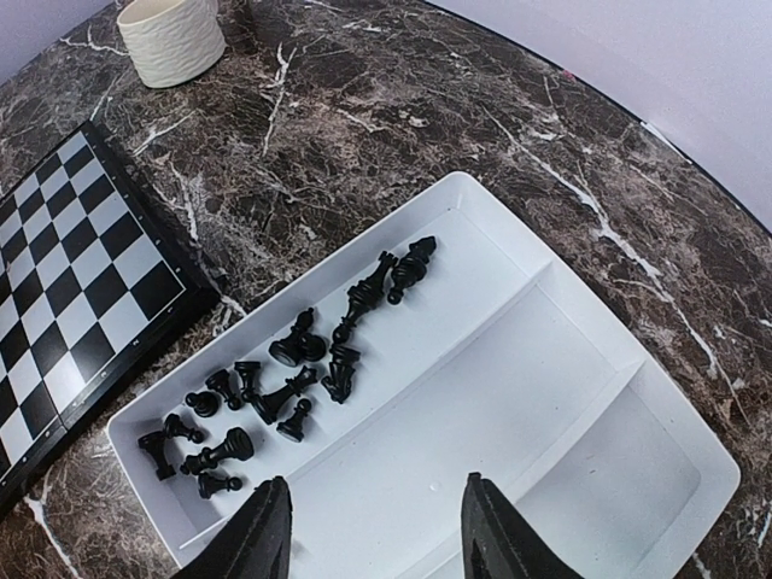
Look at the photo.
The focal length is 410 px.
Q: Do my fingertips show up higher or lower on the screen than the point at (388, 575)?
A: The fingertips are higher in the image.
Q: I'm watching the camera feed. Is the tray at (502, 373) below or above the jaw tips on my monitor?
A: The tray at (502, 373) appears above the jaw tips in the shot.
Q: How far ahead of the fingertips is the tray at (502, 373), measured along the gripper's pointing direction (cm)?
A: About 12.3 centimeters, forward only.
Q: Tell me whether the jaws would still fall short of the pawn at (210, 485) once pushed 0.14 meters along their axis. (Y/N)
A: N
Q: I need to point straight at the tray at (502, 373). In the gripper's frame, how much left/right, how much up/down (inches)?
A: Go 2.9 inches to the right and 2.1 inches down.
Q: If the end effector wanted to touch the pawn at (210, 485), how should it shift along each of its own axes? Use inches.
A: Measured from the fingertips in the gripper frame, the pawn at (210, 485) lies 3.6 inches to the left, 3.7 inches down and 2.8 inches forward.
